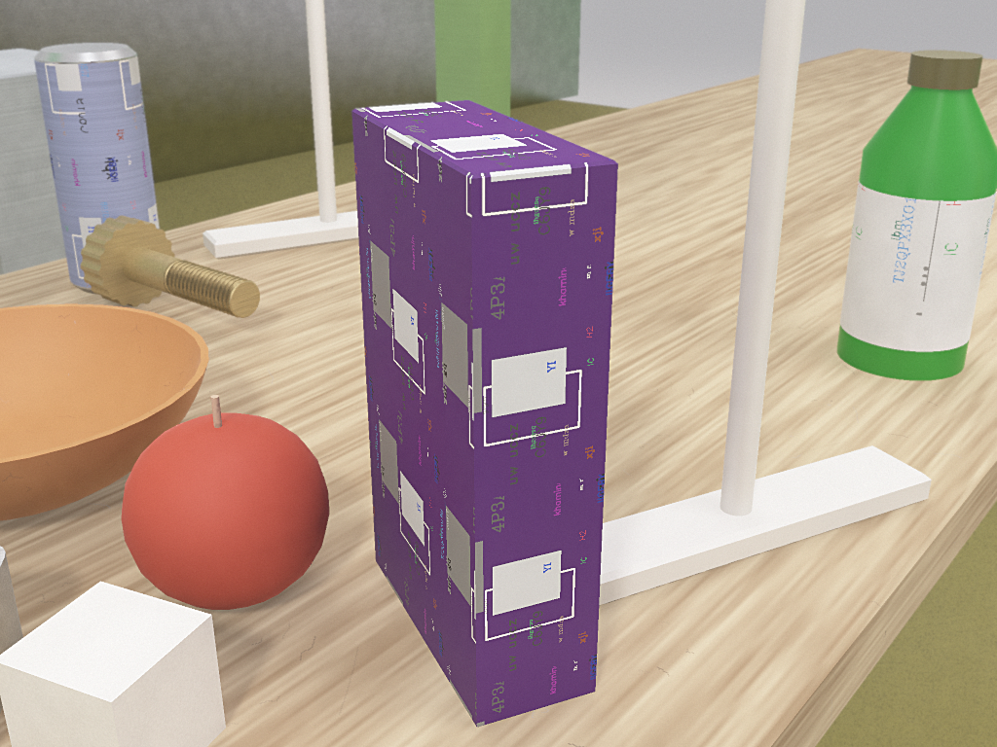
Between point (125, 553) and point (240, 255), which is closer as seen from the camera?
point (125, 553)

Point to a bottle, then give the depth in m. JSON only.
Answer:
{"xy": [921, 227], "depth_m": 0.492}

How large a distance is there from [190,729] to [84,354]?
244 millimetres

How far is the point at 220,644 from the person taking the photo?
33.8 centimetres

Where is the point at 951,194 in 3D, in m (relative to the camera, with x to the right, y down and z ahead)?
(0.199, -0.079, 0.484)

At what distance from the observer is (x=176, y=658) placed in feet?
0.912

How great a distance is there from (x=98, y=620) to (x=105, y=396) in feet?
0.681

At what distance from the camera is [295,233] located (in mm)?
709

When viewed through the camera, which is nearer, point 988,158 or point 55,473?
point 55,473

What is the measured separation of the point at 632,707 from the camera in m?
0.311

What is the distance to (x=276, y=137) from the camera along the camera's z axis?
4385 mm

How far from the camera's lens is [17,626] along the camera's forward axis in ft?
1.079

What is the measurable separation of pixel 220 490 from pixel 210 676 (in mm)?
56

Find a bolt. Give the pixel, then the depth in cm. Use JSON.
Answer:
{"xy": [143, 266], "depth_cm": 58.8}

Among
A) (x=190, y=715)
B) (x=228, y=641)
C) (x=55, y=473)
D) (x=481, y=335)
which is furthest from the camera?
(x=55, y=473)

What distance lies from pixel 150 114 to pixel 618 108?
2.391 metres

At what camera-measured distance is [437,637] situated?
0.324 m

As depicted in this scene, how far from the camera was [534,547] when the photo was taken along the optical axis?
288 mm

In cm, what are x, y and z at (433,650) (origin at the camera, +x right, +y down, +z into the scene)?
(-1.9, 8.3, 33.0)
